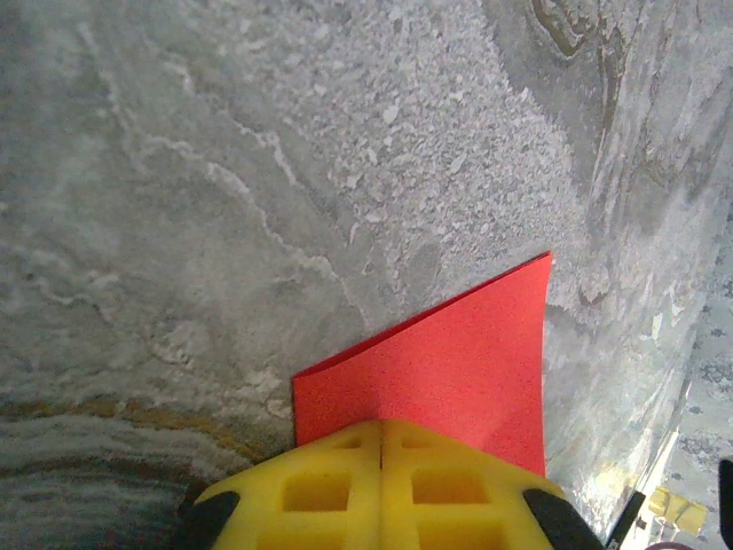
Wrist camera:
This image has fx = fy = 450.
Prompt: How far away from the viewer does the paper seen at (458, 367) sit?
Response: about 4.5 inches

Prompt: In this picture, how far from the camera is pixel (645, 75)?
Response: about 6.5 inches

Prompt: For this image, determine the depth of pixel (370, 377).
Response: about 3.5 inches

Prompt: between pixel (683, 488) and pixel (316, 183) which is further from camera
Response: pixel (683, 488)

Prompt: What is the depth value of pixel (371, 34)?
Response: about 2.7 inches

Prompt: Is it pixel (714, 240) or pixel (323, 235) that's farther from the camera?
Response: pixel (714, 240)

